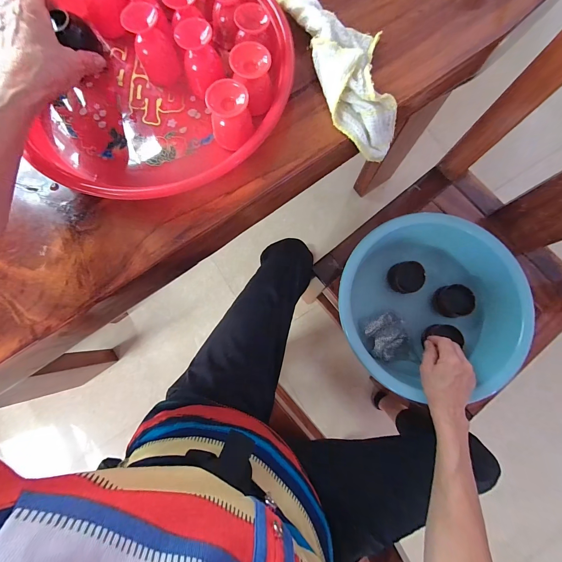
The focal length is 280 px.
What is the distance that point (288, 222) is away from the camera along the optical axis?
104.8cm

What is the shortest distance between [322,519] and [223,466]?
0.544 ft

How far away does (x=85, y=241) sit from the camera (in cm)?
29.7

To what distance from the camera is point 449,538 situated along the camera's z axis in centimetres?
33.3

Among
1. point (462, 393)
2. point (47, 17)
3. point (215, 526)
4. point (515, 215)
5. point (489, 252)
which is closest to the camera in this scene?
point (215, 526)

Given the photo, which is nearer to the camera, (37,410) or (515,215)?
(515,215)

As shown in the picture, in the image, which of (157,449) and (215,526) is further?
(157,449)

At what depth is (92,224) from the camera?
0.982 feet

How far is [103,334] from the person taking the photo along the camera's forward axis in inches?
36.29

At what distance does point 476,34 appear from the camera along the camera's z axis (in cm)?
33.6

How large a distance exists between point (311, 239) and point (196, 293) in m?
0.475

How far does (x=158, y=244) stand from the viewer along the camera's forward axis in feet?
0.971

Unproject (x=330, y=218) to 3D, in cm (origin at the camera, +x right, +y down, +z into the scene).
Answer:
(18.7, -23.6, 105.8)

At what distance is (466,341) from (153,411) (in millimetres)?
559

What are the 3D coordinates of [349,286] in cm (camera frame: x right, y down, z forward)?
(11.8, 0.9, 47.7)

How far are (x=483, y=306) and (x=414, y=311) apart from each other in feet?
0.405

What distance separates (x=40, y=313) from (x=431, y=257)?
59.9 centimetres

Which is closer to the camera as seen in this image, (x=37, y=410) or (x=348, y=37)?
(x=348, y=37)

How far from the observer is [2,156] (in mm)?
232

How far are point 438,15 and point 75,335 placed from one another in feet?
1.913

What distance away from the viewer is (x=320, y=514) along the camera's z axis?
0.349 meters

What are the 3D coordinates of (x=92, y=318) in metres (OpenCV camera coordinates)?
(-0.211, 0.042, 0.313)

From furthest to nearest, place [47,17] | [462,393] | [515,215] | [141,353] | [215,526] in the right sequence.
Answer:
[141,353] → [515,215] → [462,393] → [47,17] → [215,526]
